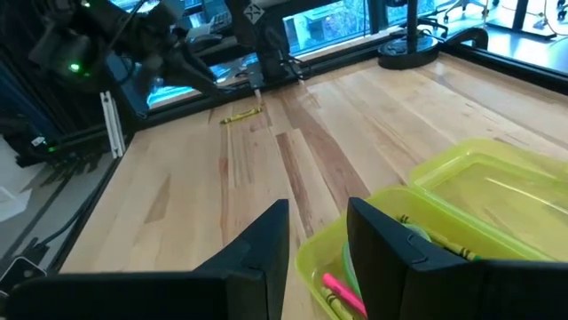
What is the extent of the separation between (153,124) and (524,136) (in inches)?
27.47

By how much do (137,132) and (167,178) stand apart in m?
0.27

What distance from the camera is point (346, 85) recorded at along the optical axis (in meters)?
0.60

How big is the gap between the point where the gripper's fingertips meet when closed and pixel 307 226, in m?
0.22

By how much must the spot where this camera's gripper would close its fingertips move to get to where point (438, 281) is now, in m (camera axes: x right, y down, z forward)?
(0.015, 0.002, -0.061)

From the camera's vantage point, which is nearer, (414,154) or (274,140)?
(414,154)

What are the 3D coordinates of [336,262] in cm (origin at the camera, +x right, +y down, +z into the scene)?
(4.5, 9.7, 27.4)

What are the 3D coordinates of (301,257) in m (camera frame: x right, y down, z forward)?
(0.011, 0.092, 0.274)

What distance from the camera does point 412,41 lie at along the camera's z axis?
0.63 m

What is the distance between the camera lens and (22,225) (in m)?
2.00

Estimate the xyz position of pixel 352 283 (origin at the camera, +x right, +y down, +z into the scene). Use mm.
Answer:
(53, 103, 240)

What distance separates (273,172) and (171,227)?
155mm

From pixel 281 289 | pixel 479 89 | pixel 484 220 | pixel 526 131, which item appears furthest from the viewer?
pixel 479 89

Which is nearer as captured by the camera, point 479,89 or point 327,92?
point 479,89

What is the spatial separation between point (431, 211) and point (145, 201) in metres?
0.39

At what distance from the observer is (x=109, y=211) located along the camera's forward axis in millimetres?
440

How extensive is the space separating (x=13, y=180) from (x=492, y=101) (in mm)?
3294

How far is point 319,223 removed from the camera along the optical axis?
32.2 centimetres

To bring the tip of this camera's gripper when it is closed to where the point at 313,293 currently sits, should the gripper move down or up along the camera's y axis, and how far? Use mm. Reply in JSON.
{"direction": "down", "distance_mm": 96}

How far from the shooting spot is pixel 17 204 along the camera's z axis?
2.28 meters

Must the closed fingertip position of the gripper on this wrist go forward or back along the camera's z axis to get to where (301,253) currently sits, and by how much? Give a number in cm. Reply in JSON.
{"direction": "forward", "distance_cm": 16.6}

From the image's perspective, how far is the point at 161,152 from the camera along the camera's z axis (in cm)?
55.7

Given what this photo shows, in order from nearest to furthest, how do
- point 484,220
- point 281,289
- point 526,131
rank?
point 281,289 < point 484,220 < point 526,131

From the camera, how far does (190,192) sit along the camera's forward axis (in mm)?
429

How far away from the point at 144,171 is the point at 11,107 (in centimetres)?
251.0

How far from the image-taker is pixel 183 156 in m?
0.52
